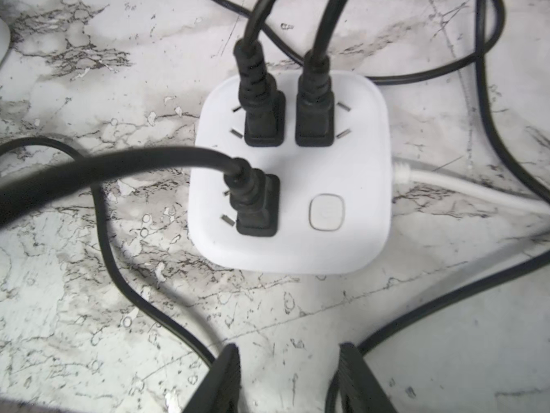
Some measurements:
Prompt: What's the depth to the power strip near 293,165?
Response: 13.4cm

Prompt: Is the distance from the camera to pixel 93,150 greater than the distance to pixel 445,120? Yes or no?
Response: yes

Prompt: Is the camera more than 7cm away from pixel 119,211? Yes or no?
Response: yes

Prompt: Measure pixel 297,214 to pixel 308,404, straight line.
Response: 9.0cm

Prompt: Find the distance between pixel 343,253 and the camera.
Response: 12.2cm

